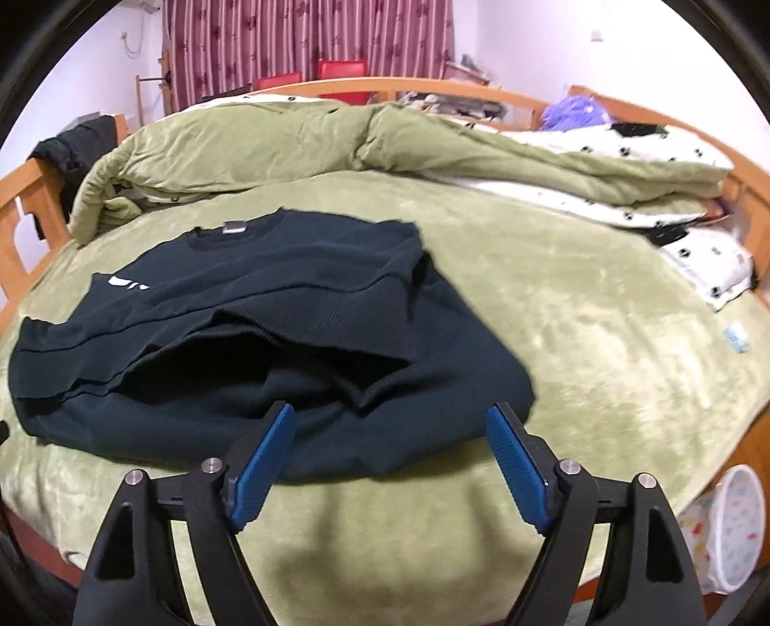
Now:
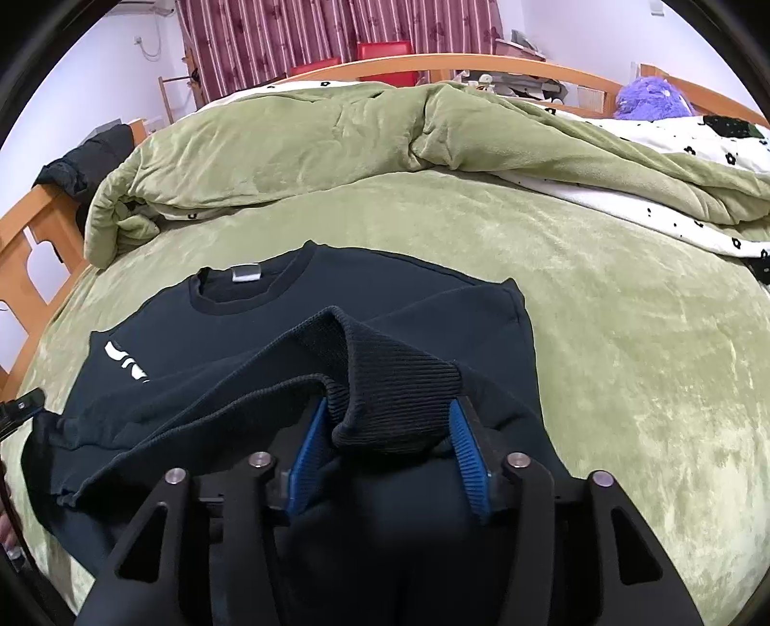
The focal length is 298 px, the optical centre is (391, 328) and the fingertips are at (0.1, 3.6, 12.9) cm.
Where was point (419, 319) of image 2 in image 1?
[352, 238]
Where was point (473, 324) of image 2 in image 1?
[385, 239]
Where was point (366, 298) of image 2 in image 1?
[320, 234]
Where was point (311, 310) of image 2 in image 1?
[283, 244]
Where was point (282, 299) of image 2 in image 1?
[262, 240]
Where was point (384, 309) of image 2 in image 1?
[332, 237]
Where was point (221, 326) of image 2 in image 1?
[214, 256]
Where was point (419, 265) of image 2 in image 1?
[355, 219]
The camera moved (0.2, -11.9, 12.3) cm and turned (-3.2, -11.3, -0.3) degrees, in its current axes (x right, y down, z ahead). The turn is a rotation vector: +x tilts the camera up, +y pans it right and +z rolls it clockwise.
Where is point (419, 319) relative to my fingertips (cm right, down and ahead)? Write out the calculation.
In image 1: (352, 238)
Lens distortion: small
Without the rotation = (352, 238) rotated by (3.2, 11.3, 0.3) degrees = (411, 220)
Disparity in y = 220 - 319 = -99 px
Pixels from centre = 220 - 328 = -108 px
Depth = (focal length * move down - pixels from centre * move ahead) / disparity = (298 * (-11.9) - (-108) * 12.3) / (-99) = (-3546.2 - (-1328.4)) / (-99) = -2217.8 / (-99) = 22.4 cm
Right of the camera = (x - centre x) * depth / focal length = (419 - 391) * 22.4 / 298 = 2.1 cm
Down from the camera = (y - centre y) * depth / focal length = (319 - 328) * 22.4 / 298 = -0.7 cm
Offset = (right, down, depth) - fingertips = (2.1, -0.7, 22.4) - (0.1, 3.6, 12.9) = (2.0, -4.3, 9.5) cm
Is that point where the fingertips would close? no
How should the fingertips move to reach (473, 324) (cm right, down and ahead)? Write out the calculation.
In image 1: (385, 239)
Lens distortion: small
Without the rotation = (385, 239) rotated by (3.2, 11.3, 0.3) degrees = (445, 219)
Disparity in y = 219 - 324 = -105 px
Pixels from centre = 219 - 328 = -109 px
Depth = (focal length * move down - pixels from centre * move ahead) / disparity = (298 * (-11.9) - (-109) * 12.3) / (-105) = (-3546.2 - (-1340.7)) / (-105) = -2205.5 / (-105) = 21.0 cm
Right of the camera ~ 6.0 cm
Down from the camera ~ -0.3 cm
Offset = (right, down, depth) - fingertips = (6.0, -0.3, 21.0) - (0.1, 3.6, 12.9) = (5.9, -3.9, 8.1) cm
Is that point where the fingertips would close? no
